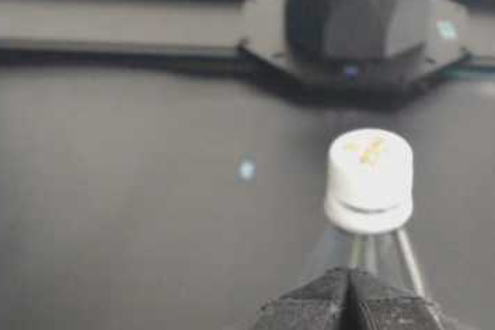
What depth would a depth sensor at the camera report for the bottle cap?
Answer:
around 302 millimeters
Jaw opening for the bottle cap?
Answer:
around 30 millimeters
